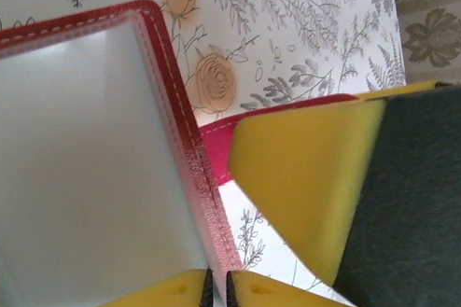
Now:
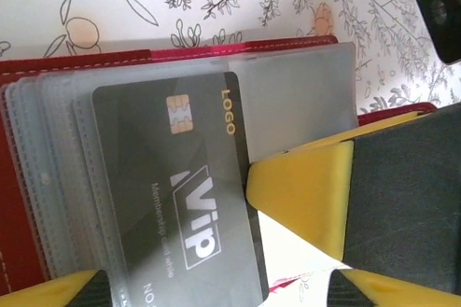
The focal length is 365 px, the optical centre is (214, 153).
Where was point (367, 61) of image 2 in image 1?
[253, 37]
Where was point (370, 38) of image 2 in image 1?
[256, 10]
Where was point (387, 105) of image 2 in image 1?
[289, 86]
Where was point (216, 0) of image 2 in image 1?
out of view
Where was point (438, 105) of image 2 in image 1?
[355, 77]
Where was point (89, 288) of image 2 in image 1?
on the gripper
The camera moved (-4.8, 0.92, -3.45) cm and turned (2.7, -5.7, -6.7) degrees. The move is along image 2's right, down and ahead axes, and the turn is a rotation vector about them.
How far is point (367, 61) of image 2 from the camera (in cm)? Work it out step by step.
Same point in image 1: (253, 37)
Lens distortion: small
Without the rotation = (253, 37) rotated by (-2.7, 5.7, 6.7) degrees = (302, 61)
Shift in x = 302 − 367 = -65 px
Pixels from centre = 302 − 214 = 88 px
Depth = (focal length × move right − pixels from centre × move ahead) ÷ shift = (365 × (-4.8) − 88 × (-3.45)) ÷ (-65) = (-1752 − (-303.6)) ÷ (-65) = -1448.4 ÷ (-65) = 22.3 cm
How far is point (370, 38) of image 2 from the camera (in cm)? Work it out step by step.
Same point in image 1: (256, 10)
Lens distortion: small
Without the rotation = (256, 10) rotated by (-2.7, 5.7, 6.7) degrees = (308, 35)
Shift in x = 308 − 370 = -62 px
Pixels from centre = 308 − 214 = 94 px
Depth = (focal length × move right − pixels from centre × move ahead) ÷ shift = (365 × (-4.8) − 94 × (-3.45)) ÷ (-62) = (-1752 − (-324.3)) ÷ (-62) = -1427.7 ÷ (-62) = 23.0 cm
